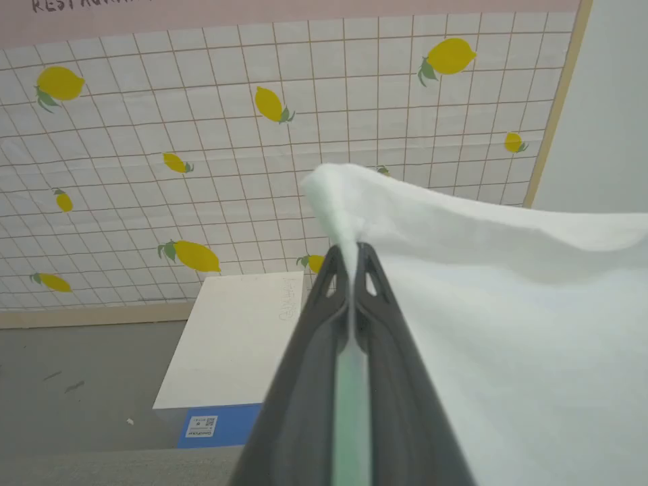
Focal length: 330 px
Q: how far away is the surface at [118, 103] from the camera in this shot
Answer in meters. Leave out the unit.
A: 0.524
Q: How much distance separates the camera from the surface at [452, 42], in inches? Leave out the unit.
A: 18.8
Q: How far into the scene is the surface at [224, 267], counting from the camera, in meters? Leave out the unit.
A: 0.743
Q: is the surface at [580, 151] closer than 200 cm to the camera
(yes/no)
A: yes
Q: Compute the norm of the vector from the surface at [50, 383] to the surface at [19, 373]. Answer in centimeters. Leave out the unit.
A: 10.3
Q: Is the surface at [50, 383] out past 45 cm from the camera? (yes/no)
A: yes
